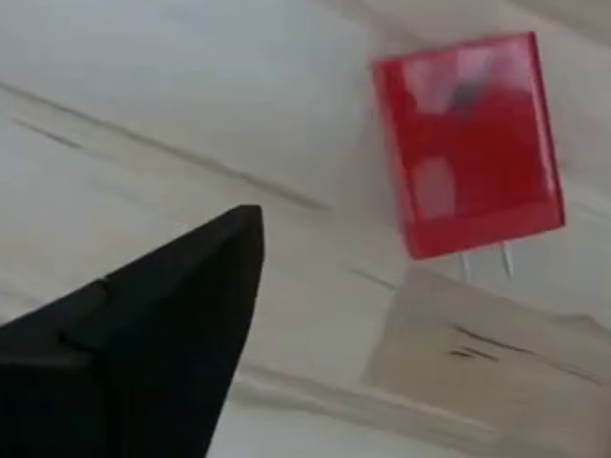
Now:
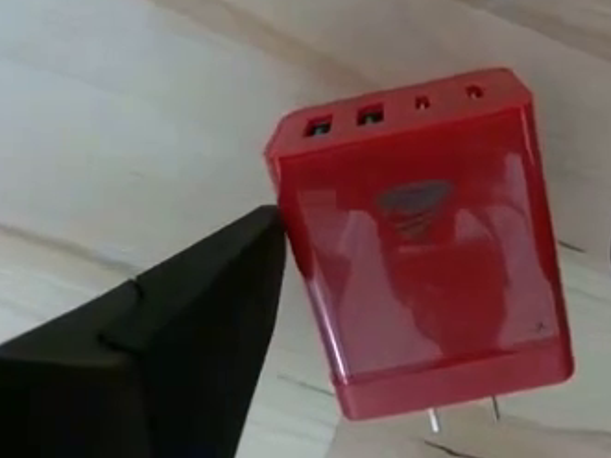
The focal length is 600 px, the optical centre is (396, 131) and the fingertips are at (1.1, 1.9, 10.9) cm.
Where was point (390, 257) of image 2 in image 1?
[452, 132]
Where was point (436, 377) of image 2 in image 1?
[474, 223]
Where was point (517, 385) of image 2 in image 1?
[527, 230]
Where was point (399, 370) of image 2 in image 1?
[449, 217]
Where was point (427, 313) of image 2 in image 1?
[473, 173]
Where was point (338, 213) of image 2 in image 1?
[414, 99]
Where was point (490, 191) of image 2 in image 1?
[512, 79]
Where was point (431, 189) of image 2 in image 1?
[474, 79]
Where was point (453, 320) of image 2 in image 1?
[489, 179]
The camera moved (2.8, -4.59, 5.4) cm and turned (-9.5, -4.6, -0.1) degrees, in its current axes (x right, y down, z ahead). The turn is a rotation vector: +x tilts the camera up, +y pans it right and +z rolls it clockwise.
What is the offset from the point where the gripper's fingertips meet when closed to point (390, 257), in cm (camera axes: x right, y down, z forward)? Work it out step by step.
Match in image 1: (452, 132)
Lens distortion: small
Corrected for the turn = (452, 132) rotated by (9.5, 4.6, 0.1) degrees = (502, 31)
Disparity in y = 31 − 257 = -226 px
Pixels from centre = 31 − 131 = -100 px
Depth = (focal length × move down − pixels from centre × move ahead) / disparity = (600 × (-4.59) − (-100) × 5.4) / (-226) = (-2754 − (-540)) / (-226) = -2214 / (-226) = 9.8 cm
Right of the camera = (x − centre x) × depth / focal length = (390 − 396) × 9.8 / 600 = -0.1 cm
Down from the camera = (y − centre y) × depth / focal length = (257 − 131) × 9.8 / 600 = 2.1 cm
Offset = (right, down, depth) − fingertips = (-0.1, 2.1, 9.8) − (1.1, 1.9, 10.9) = (-1.2, 0.2, -1.1) cm
Would the fingertips close on that exact spot? yes
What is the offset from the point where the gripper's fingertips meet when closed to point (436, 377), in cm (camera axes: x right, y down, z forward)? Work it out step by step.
Match in image 1: (474, 223)
Lens distortion: small
Corrected for the turn = (474, 223) rotated by (9.5, 4.6, 0.1) degrees = (522, 123)
Disparity in y = 123 − 377 = -254 px
Pixels from centre = 123 − 131 = -8 px
Depth = (focal length × move down − pixels from centre × move ahead) / disparity = (600 × (-4.59) − (-8) × 5.4) / (-254) = (-2754 − (-43.2)) / (-254) = -2710.8 / (-254) = 10.7 cm
Right of the camera = (x − centre x) × depth / focal length = (436 − 396) × 10.7 / 600 = 0.7 cm
Down from the camera = (y − centre y) × depth / focal length = (377 − 131) × 10.7 / 600 = 4.4 cm
Offset = (right, down, depth) − fingertips = (0.7, 4.4, 10.7) − (1.1, 1.9, 10.9) = (-0.4, 2.5, -0.2) cm
Would the fingertips close on that exact spot? no
